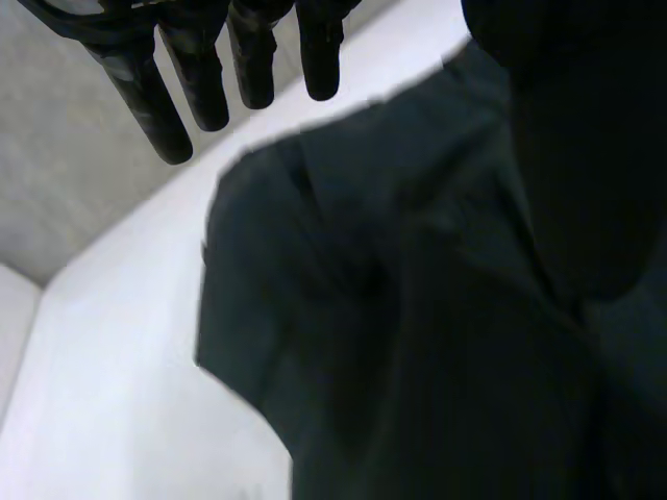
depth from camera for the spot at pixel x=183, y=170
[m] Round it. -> About 0.69 metres.
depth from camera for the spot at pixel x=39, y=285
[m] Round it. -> About 0.67 metres.
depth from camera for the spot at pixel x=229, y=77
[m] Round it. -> About 0.65 metres.
